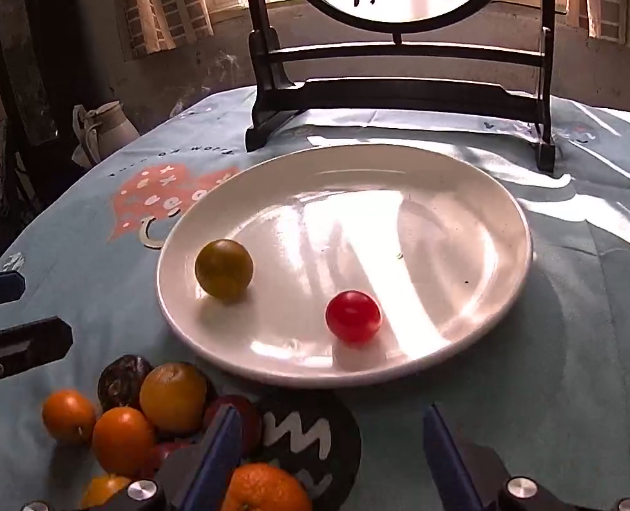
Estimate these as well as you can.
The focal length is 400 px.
What depth would a depth sensor at the camera report for the surface at [496, 248]?
Options: 25.0 centimetres | 51.3 centimetres
25.0 centimetres
whats closer to the camera the surface at [376, 17] or the surface at [114, 459]
Options: the surface at [376, 17] | the surface at [114, 459]
the surface at [114, 459]
What's the range from the camera to the surface at [373, 20]?
Options: 384.3 centimetres | 40.1 centimetres | 181.0 centimetres | 85.2 centimetres
40.1 centimetres
the depth at the surface at [401, 212]?
Options: 67.7 centimetres | 148.0 centimetres | 31.0 centimetres
31.0 centimetres
Tell me the distance from the camera to the surface at [99, 461].
Options: 16.7 centimetres | 33.3 centimetres | 8.3 centimetres
16.7 centimetres
how far away is the surface at [587, 414] from the camera in this shot
Options: 31.5 centimetres | 15.4 centimetres | 7.5 centimetres
15.4 centimetres
Distance from the surface at [496, 248] to the surface at [373, 20]?
Options: 31.6 centimetres | 20.7 centimetres | 48.2 centimetres | 73.5 centimetres
31.6 centimetres
